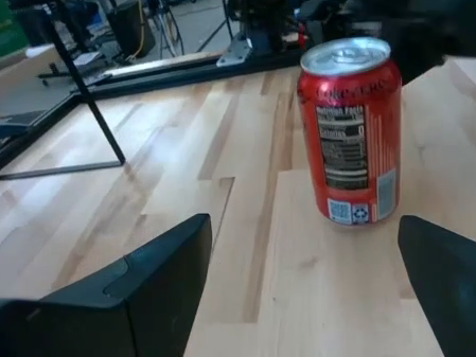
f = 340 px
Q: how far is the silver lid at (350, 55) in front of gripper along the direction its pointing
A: About 11.8 centimetres.
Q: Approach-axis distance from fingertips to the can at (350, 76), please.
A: Looks like 9.8 centimetres.
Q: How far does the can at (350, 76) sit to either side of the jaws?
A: It comes to 3.1 centimetres right.
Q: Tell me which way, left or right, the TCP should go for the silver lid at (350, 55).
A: Looks like right.
